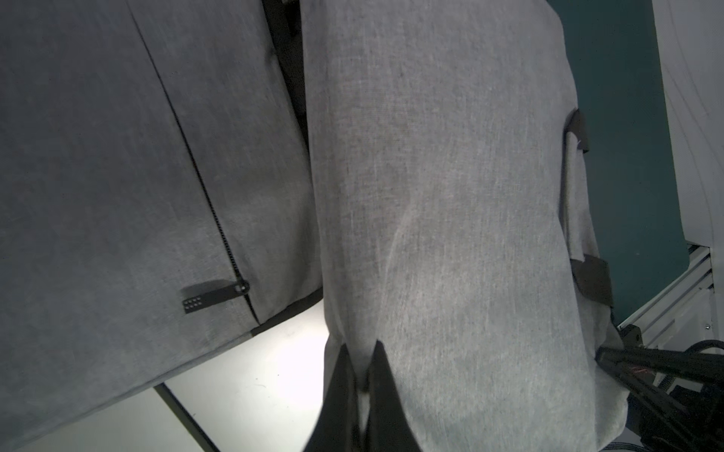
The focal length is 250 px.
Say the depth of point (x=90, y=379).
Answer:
That's 165 millimetres.
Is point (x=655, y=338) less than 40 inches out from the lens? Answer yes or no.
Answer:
Yes.
